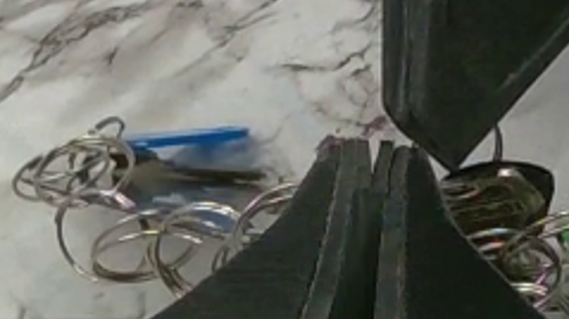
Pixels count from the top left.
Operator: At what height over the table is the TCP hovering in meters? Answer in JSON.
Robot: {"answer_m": 0.11}
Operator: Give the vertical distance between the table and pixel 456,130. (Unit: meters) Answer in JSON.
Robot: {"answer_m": 0.11}
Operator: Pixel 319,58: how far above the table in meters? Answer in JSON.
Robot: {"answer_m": 0.00}
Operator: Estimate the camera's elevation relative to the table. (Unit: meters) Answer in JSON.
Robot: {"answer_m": 0.23}
